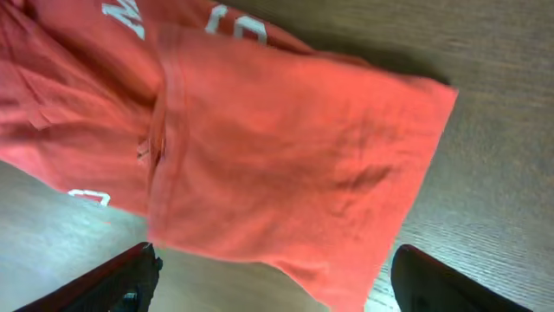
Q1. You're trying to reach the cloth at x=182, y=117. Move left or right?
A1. Left, as far as I can tell.

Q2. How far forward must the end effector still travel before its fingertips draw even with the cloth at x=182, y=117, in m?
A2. It's 0.140 meters.

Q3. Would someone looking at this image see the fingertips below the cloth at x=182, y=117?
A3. Yes.

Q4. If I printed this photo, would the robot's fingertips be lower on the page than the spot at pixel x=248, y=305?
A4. No.

